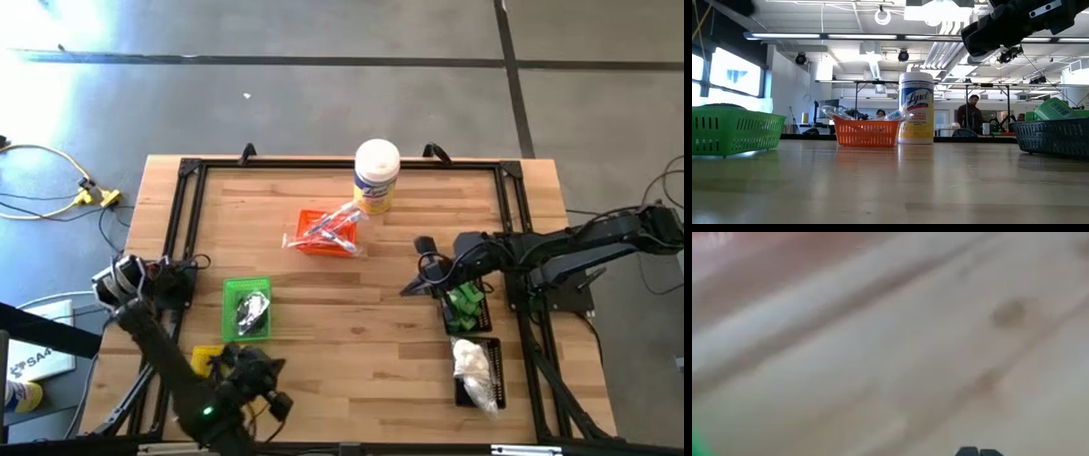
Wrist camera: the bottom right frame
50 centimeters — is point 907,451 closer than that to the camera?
Yes.

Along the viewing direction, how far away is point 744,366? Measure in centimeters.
Around 27.2 centimeters.

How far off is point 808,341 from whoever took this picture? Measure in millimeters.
Its depth is about 283 millimeters.

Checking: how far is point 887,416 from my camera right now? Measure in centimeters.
About 25.6 centimeters from the camera.

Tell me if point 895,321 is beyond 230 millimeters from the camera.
Yes.

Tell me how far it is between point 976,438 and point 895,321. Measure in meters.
Around 0.096 meters.

